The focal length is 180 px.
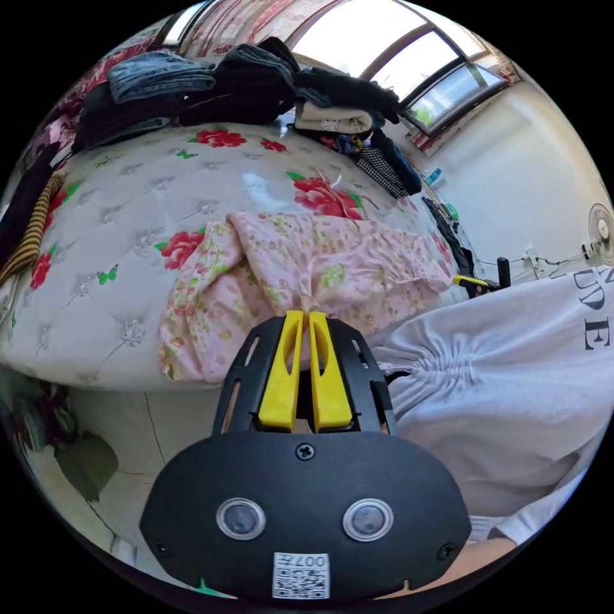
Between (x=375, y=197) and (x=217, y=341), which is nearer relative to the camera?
(x=217, y=341)

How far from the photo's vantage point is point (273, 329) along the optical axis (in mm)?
103

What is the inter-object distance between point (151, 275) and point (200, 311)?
10.5 centimetres

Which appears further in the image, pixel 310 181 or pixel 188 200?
pixel 310 181

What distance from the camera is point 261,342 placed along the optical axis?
0.093 metres

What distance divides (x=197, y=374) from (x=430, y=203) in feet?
5.417

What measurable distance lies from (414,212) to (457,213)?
1.291 metres

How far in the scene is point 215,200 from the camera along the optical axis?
27.8cm

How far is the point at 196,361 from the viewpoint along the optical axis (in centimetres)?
18.7

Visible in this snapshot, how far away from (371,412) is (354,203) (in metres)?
0.576

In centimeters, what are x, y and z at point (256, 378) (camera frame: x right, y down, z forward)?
(-2.3, 2.9, 7.4)

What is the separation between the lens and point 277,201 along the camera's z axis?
34.2 centimetres

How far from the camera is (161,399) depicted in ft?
0.572

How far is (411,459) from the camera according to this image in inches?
1.63

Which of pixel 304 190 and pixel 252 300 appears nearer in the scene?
pixel 252 300

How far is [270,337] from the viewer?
0.097 meters

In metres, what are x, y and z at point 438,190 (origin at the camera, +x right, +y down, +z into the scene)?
(1.509, -1.434, 1.494)
